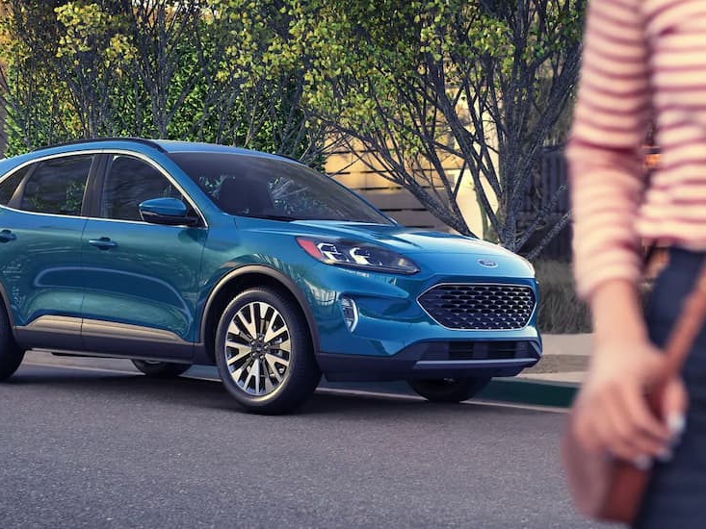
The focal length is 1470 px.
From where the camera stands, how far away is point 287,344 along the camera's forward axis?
884 centimetres

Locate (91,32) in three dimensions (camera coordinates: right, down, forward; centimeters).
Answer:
(-301, -267, 1684)

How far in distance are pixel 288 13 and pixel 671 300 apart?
13.0 metres

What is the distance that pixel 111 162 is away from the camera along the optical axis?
10274 millimetres

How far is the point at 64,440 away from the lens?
8.13 meters

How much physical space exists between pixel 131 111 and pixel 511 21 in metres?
7.77

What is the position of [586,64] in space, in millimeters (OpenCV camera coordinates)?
(337, -289, 2140)

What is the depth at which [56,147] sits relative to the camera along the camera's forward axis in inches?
429

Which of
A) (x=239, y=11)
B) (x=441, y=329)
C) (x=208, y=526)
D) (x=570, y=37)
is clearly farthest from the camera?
(x=239, y=11)

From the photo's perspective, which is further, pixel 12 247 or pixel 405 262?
pixel 12 247

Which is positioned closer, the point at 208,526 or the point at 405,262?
the point at 208,526

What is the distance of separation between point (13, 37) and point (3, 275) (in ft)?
28.1

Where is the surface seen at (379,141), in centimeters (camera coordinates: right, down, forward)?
(28, -127, 1521)

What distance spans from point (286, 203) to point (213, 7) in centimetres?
818

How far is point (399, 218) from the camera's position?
25824 mm

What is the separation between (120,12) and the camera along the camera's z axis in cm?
1761

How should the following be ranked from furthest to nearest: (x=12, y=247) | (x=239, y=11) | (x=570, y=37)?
1. (x=239, y=11)
2. (x=570, y=37)
3. (x=12, y=247)

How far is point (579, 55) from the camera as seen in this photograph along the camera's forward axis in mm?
14198

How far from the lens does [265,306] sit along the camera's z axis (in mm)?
8966

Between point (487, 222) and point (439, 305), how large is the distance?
39.7 feet

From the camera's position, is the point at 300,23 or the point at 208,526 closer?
the point at 208,526

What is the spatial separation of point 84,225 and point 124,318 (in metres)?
0.82

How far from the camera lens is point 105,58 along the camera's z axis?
17651 mm
